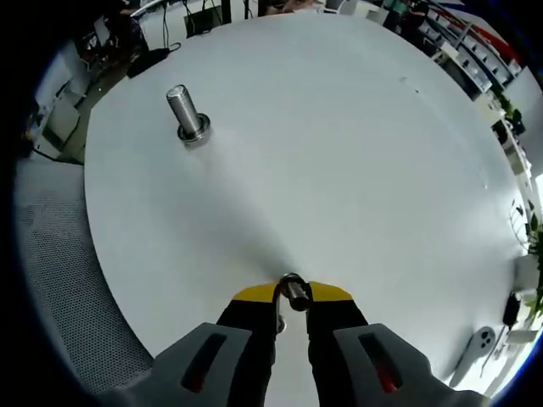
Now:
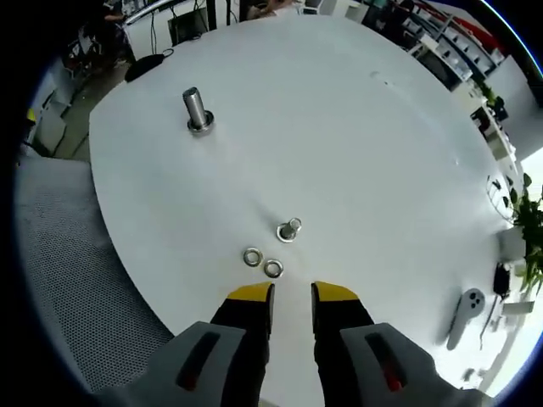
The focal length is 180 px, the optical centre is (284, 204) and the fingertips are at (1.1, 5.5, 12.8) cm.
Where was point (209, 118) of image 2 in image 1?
[203, 122]
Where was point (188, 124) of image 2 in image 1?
[179, 131]
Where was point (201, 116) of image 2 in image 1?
[193, 121]
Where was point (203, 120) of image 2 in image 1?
[196, 126]
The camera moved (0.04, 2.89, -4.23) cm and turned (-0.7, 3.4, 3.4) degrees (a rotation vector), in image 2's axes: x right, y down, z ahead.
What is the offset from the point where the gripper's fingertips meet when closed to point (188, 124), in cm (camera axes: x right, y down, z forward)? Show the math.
Match in image 1: (179, 131)
Lens distortion: large, but it mostly cancels out here
Without the rotation = (179, 131) rotated by (0.7, -3.4, -3.4) degrees = (159, 133)
Parallax in x = 159 - 188 = -29 px
Pixels from centre = 159 - 284 = -125 px
Depth = (focal length * move right - pixels from centre * move ahead) / parallax = (180 * 0.04 - (-125) * (-4.23)) / (-29) = (7.2 - 528.75) / (-29) = -521.55 / (-29) = 18.0 cm
Right of the camera ≈ -11.6 cm
Down from the camera ≈ -9.8 cm
From the fingertips = (right, down, depth) - fingertips = (-11.6, -9.8, 18.0) - (1.1, 5.5, 12.8) = (-12.7, -15.3, 5.2) cm
Between the fingers? no
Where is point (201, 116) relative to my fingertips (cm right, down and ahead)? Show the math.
Match in image 1: (193, 121)
Lens distortion: large, but it mostly cancels out here
Without the rotation = (193, 121) rotated by (0.7, -3.4, -3.4) degrees = (173, 122)
Parallax in x = 173 - 201 = -28 px
Pixels from centre = 173 - 284 = -111 px
Depth = (focal length * move right - pixels from centre * move ahead) / parallax = (180 * 0.04 - (-111) * (-4.23)) / (-28) = (7.2 - 469.53) / (-28) = -462.33 / (-28) = 16.5 cm
Right of the camera ≈ -9.1 cm
Down from the camera ≈ -9.7 cm
From the fingertips = (right, down, depth) - fingertips = (-9.1, -9.7, 16.5) - (1.1, 5.5, 12.8) = (-10.2, -15.2, 3.7) cm
Between the fingers? no
